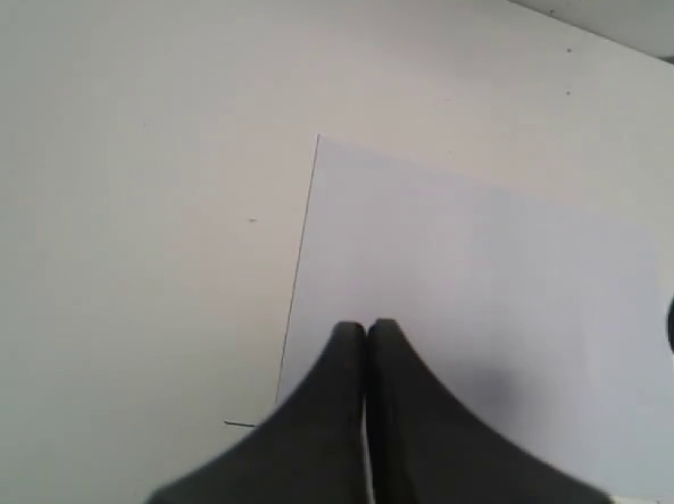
[request] How should I move, left or right, to get my gripper in line with the paper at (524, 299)?
[reply] Right.
[request] If I'm looking through this camera, how far away is the paper?
[reply] About 44.1 cm.
